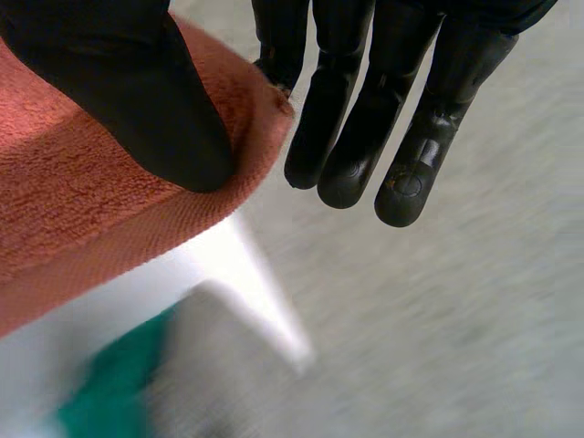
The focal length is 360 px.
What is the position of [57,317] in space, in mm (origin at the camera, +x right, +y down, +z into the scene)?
(-193, 84, 297)

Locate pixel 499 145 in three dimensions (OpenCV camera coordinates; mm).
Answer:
(302, -101, 512)

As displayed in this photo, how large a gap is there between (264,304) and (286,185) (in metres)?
0.215

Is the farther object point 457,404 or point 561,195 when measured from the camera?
point 457,404

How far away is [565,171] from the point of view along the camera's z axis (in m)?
0.496

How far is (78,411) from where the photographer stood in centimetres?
23.9

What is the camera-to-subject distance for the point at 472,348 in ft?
1.851

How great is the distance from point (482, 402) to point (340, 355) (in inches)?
9.22

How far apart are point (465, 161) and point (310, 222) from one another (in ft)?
0.826

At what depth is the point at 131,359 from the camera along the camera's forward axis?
0.915ft

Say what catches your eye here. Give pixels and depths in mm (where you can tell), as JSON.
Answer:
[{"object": "table", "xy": [247, 265]}, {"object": "towel", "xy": [82, 219]}, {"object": "teal cloth", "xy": [109, 393], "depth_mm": 249}]

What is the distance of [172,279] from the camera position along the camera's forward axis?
44.9 centimetres

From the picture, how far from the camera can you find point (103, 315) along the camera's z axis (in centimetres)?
33.7

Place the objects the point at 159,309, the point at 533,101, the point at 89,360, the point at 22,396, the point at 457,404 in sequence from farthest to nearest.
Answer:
1. the point at 457,404
2. the point at 533,101
3. the point at 159,309
4. the point at 89,360
5. the point at 22,396

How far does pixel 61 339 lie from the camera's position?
29.2cm

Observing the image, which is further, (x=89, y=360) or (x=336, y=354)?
(x=336, y=354)

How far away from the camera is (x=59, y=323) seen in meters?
0.296

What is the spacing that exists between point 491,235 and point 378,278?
7.10 inches
